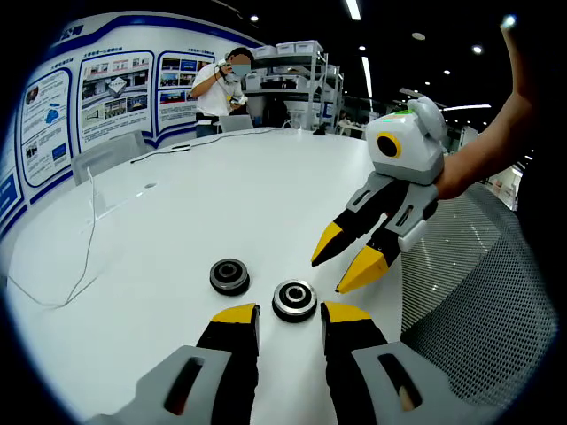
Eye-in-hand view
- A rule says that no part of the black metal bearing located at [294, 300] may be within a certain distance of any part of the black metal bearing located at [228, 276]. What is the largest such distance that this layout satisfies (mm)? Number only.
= 34
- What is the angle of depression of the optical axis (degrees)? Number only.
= 31
